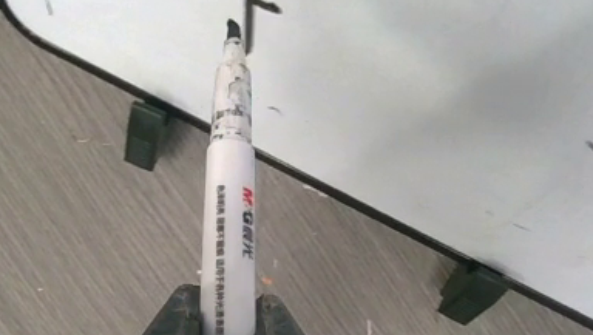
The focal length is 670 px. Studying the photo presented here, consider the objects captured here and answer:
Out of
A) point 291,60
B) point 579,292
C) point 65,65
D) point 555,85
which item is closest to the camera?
point 555,85

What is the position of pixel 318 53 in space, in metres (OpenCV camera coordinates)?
(0.006, -0.034, 0.206)

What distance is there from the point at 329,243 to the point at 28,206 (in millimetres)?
138

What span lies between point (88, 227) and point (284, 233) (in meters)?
0.089

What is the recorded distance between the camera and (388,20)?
0.186 meters

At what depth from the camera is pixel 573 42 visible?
16.7cm

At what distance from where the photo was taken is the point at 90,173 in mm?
294

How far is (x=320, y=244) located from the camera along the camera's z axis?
0.286 m

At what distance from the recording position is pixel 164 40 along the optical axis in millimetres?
233

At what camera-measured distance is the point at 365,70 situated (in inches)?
8.02

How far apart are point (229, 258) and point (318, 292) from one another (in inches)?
6.74

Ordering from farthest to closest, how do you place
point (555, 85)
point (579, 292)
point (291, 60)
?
point (579, 292), point (291, 60), point (555, 85)

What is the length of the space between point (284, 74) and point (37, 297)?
0.552 feet

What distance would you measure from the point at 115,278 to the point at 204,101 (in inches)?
3.97

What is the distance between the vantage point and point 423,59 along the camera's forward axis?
19.1 centimetres

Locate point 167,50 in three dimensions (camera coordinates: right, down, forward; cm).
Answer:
(-4.6, -4.1, 23.6)

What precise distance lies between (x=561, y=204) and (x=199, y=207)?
0.146 m

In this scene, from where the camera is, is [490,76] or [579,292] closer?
[490,76]

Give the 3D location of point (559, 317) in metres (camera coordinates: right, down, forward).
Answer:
(0.107, 0.062, 0.278)

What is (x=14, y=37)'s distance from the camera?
0.292 m

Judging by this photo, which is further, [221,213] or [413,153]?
[413,153]

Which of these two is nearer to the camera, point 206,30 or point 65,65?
point 206,30

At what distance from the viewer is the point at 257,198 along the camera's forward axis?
28.7 cm
